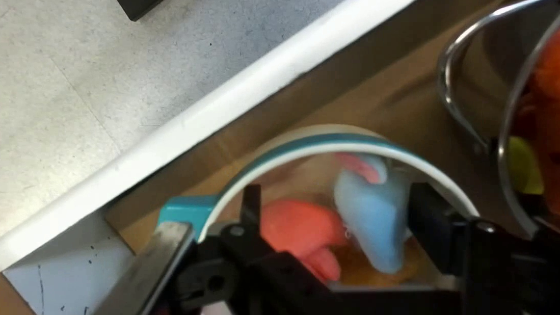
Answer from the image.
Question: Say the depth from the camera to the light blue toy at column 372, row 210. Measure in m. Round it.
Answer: About 0.15 meters.

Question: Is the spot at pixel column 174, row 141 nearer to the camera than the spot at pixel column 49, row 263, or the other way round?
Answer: The spot at pixel column 174, row 141.

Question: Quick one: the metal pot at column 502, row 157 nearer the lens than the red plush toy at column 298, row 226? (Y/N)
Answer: Y.

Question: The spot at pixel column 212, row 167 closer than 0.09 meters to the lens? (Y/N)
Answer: N.

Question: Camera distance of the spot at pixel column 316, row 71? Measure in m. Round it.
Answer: About 0.20 meters.

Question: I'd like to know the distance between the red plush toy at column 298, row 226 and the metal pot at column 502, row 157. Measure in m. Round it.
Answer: About 0.08 meters.

